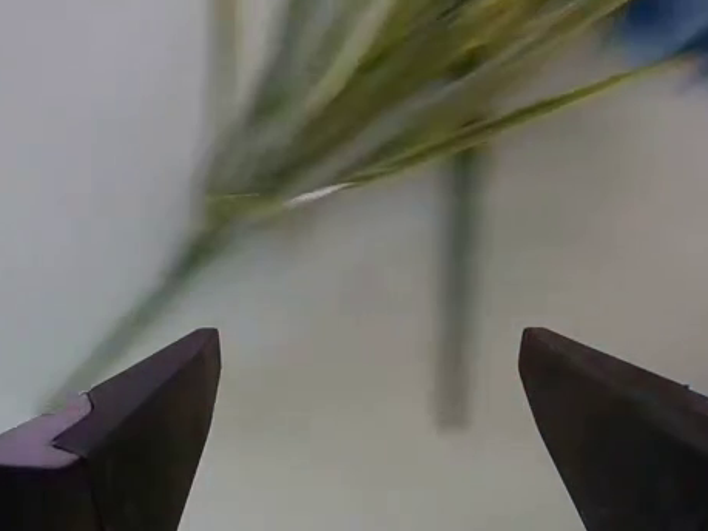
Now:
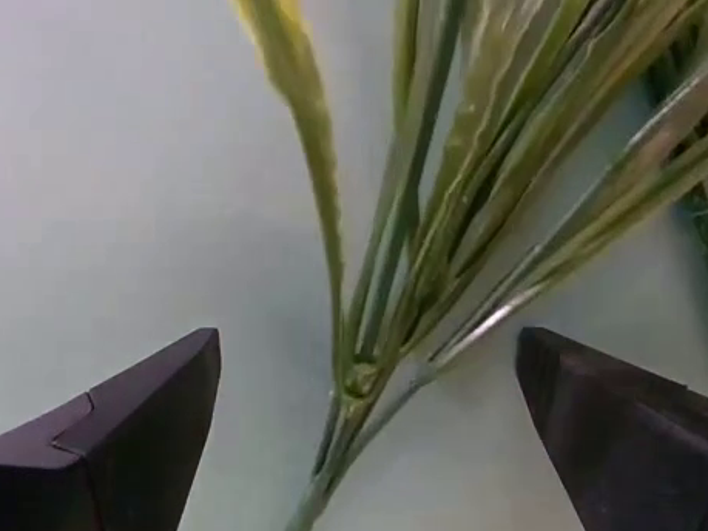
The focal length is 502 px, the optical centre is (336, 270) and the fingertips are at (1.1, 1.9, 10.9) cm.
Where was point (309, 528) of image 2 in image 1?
[159, 312]
